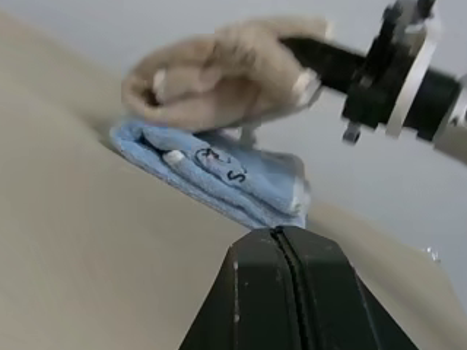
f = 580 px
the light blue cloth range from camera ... 0.415 m
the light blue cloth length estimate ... 0.155 m
